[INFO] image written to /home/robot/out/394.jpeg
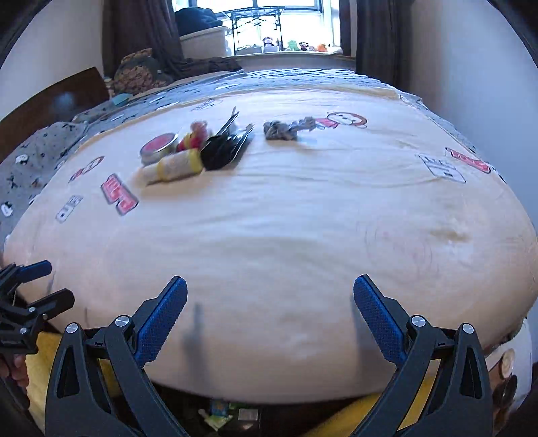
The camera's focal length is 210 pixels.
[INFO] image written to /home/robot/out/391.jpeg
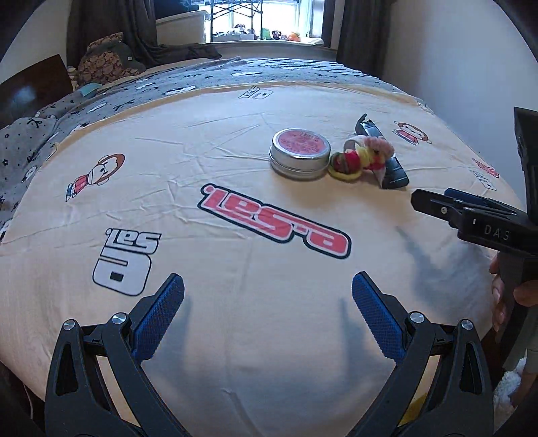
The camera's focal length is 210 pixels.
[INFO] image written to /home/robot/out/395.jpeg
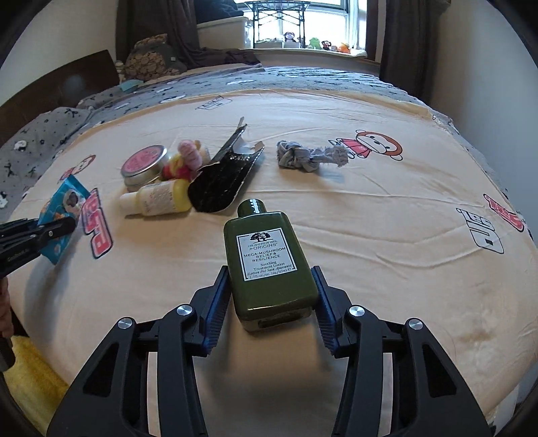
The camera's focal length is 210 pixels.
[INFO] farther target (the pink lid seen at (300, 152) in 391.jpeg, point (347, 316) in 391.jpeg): pink lid seen at (300, 152) in 391.jpeg
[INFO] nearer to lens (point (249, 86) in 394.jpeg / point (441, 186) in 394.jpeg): point (441, 186) in 394.jpeg
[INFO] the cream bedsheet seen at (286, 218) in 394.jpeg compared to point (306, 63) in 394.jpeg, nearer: cream bedsheet seen at (286, 218) in 394.jpeg
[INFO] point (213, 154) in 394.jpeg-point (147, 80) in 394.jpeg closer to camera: point (213, 154) in 394.jpeg
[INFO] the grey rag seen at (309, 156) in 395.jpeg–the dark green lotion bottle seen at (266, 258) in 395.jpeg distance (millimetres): 140
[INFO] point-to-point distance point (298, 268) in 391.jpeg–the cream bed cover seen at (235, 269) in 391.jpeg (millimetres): 46
